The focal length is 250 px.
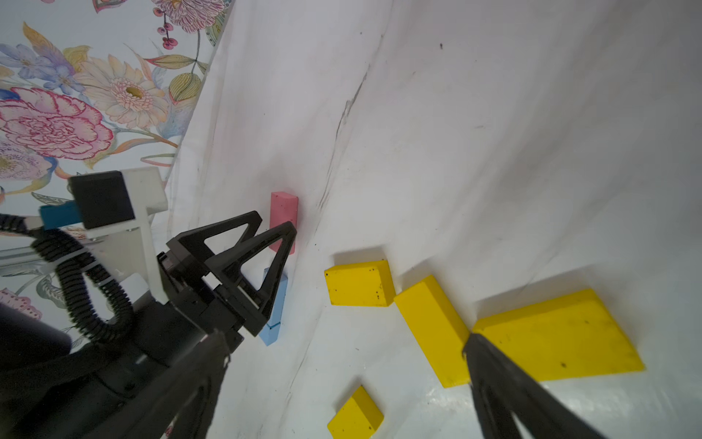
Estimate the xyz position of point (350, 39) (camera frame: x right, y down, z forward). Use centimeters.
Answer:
(0.6, -12.9, 19.9)

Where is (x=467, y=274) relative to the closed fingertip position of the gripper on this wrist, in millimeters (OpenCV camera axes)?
(80, -12, 64)

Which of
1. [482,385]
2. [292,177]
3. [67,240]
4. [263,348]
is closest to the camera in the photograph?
[482,385]

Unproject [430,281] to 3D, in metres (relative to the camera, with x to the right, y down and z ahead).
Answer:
(0.059, 0.045, 0.166)

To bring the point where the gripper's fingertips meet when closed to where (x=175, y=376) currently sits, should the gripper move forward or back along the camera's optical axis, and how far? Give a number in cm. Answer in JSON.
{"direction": "back", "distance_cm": 2.3}

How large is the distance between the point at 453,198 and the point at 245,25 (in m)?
0.305

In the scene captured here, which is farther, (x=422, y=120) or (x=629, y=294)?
(x=422, y=120)

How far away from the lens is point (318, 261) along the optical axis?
25.1 centimetres

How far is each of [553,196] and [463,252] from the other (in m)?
0.055

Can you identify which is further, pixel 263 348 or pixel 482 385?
pixel 263 348

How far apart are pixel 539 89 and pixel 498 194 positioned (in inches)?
2.11

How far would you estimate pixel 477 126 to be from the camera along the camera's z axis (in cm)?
14.7

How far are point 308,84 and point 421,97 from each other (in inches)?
4.58

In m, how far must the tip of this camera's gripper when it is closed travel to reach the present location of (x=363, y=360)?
0.151

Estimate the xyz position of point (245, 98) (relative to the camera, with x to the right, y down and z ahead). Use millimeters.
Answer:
(-122, -131, 308)

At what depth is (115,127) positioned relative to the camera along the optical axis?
44.5cm

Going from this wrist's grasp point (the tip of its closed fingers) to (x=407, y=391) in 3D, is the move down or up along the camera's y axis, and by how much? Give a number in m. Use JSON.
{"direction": "down", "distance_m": 0.085}

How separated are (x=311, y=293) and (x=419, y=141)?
18.0cm

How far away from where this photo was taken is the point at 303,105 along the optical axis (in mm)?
242

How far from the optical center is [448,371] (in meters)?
0.158

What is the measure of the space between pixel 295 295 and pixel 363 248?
11.6cm

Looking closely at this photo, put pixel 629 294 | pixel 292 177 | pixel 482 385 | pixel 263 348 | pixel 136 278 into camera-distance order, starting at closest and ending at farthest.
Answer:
1. pixel 482 385
2. pixel 629 294
3. pixel 136 278
4. pixel 292 177
5. pixel 263 348

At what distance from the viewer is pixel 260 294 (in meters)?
0.195

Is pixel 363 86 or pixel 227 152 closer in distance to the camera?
pixel 363 86

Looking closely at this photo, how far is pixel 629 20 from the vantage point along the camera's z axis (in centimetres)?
10.6

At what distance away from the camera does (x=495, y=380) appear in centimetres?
7.8

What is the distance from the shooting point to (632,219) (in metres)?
0.111
